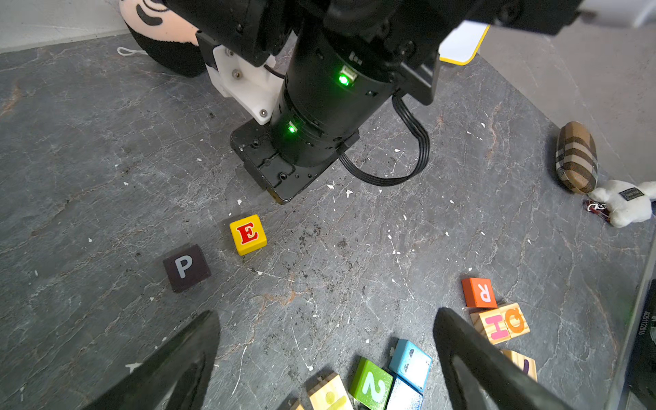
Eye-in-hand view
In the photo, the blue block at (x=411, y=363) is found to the right of the gripper.
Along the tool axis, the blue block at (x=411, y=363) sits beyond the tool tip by 6.2 cm.
